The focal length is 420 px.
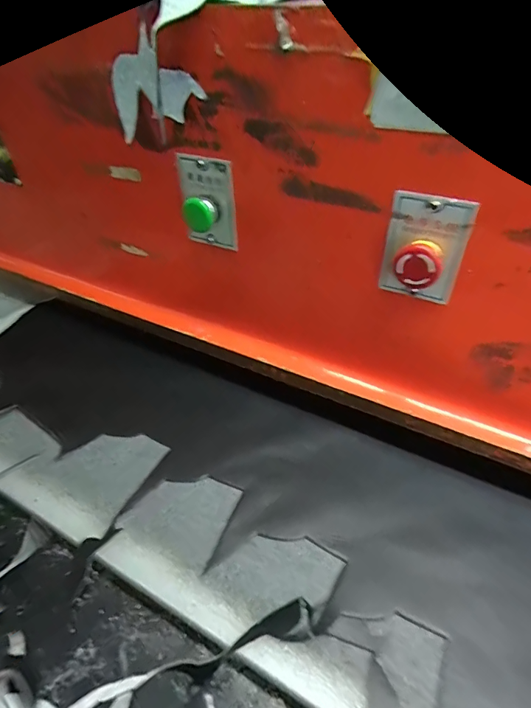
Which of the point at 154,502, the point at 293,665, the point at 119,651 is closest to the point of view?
the point at 293,665

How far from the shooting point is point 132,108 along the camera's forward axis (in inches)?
14.61

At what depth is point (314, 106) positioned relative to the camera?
1.013 ft

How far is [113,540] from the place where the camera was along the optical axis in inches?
16.04

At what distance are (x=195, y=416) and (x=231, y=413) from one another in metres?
0.046

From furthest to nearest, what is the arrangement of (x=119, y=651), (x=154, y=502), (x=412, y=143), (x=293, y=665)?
(x=154, y=502), (x=119, y=651), (x=293, y=665), (x=412, y=143)

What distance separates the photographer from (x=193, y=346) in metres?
0.538

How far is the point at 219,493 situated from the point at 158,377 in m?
0.184

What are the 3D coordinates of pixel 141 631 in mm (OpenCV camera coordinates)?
(-115, 260, 389)

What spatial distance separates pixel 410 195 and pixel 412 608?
0.351m

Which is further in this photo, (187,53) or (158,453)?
(158,453)

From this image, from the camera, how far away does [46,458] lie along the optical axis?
1.562ft

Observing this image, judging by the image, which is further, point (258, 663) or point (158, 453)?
point (158, 453)

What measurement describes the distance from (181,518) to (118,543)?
0.063 meters

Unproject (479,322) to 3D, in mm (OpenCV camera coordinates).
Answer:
(184, -27, 359)

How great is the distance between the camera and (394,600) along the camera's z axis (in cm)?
37.2

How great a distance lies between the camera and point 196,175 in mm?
400

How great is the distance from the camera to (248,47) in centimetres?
30.9

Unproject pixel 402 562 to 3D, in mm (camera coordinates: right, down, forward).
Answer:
(131, 199, 399)

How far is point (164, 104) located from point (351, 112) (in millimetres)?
157

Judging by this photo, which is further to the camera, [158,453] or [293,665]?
[158,453]

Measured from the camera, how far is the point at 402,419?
45.0 cm

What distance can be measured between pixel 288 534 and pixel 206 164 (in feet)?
1.199
